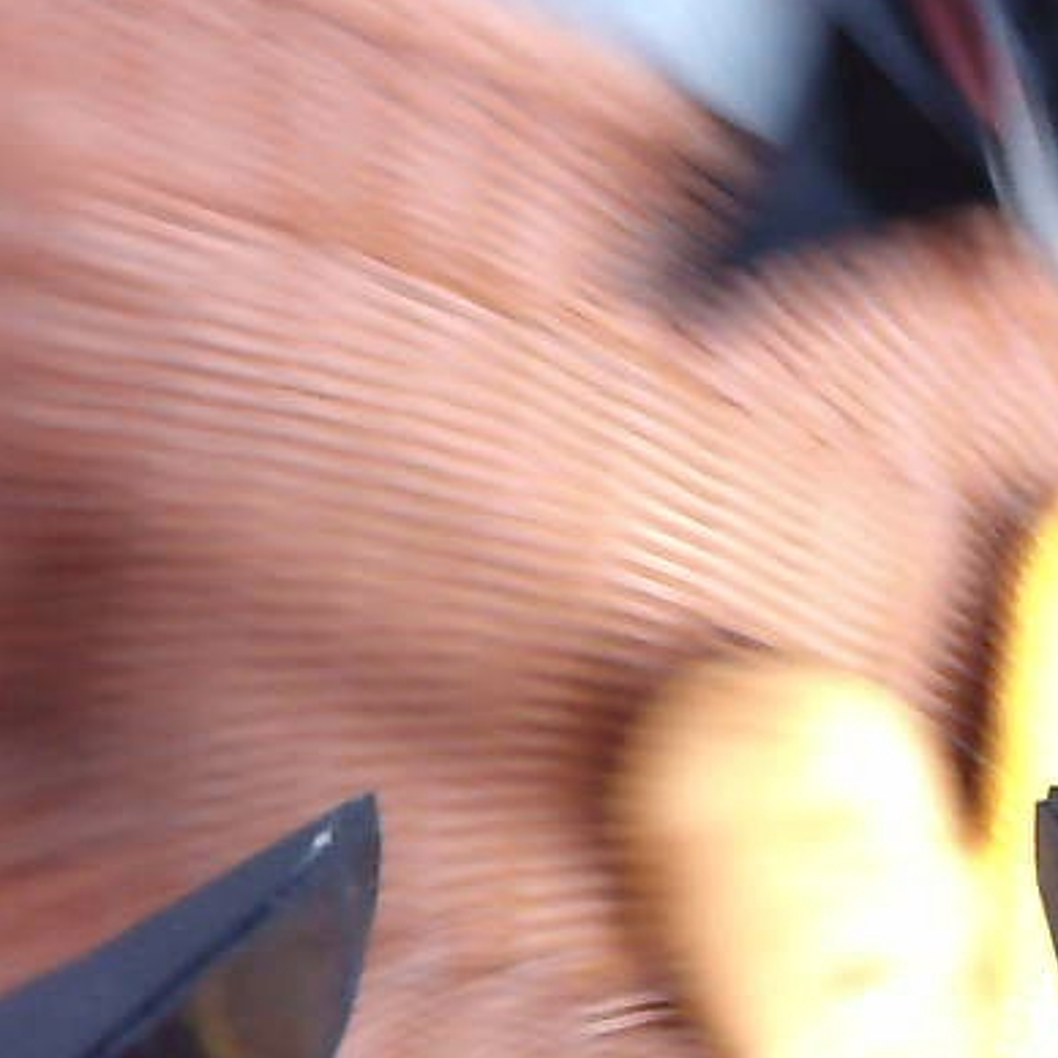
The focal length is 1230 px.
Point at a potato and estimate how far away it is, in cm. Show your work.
Pixel: (789, 841)
Endpoints: (656, 929), (965, 876)
Apparent size = sqrt((965 - 656)^2 + (929 - 876)^2) = 314 px
Real size: about 6.0 cm
Depth = focal length * real size / apparent size = 1230 * 6.0 / 314 = 23.5 cm
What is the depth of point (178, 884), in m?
0.212
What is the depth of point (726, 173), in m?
0.231
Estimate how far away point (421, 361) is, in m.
0.220
